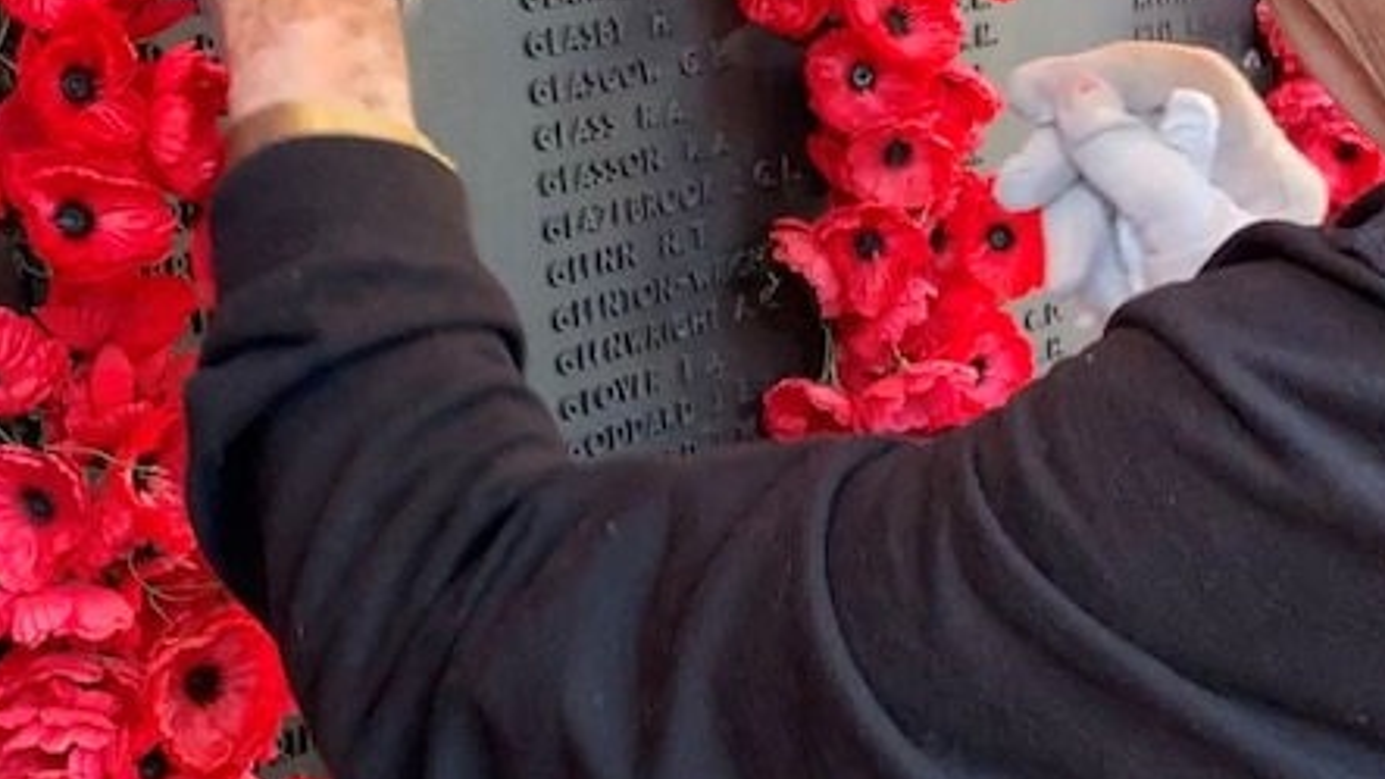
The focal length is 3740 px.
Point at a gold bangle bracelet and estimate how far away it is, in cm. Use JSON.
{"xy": [320, 126], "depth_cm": 94.9}
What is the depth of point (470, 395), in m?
0.878
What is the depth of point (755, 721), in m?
0.827
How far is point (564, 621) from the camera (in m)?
0.839
